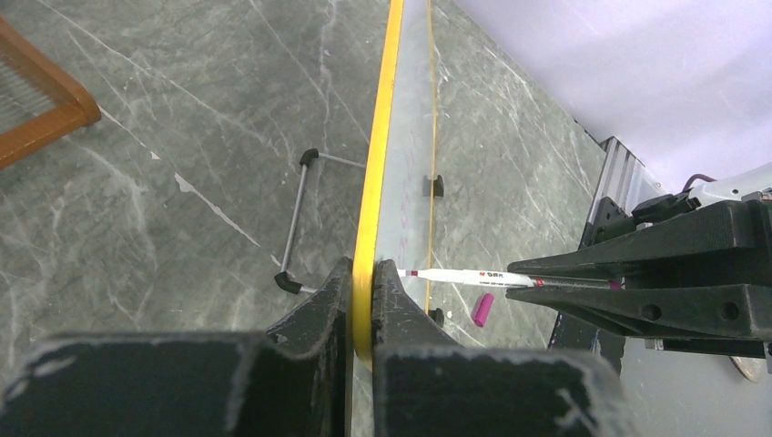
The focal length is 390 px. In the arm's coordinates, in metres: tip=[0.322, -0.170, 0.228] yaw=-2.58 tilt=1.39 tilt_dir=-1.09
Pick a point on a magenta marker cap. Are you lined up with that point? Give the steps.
Magenta marker cap: at (483, 305)
Spot straight below the gripper: (368, 267)
Offset right in the image: about 0.241 m
Offset up in the image: about 0.072 m (measured in the arm's xy plane; from this camera angle, the point appears below the landing spot)
Image right, in the arm's axes = (cos(yaw), sin(yaw)) = (cos(-2.58), sin(-2.58)) = (-0.846, -0.533)
Image up, in the arm's axes = (-sin(yaw), cos(yaw)) = (0.533, -0.846)
Move = offset right * image right + offset up * image up = 0.241 * (-0.846, -0.533) + 0.072 * (0.533, -0.846) = (-0.166, -0.189) m
Target = tip + move = (0.322, -0.170) + (-0.166, -0.189) = (0.156, -0.359) m
Distance to move = sqrt((-0.166)^2 + (-0.189)^2) = 0.252 m
Lined up (within 0.02 m)? 0.252 >= 0.02, so no
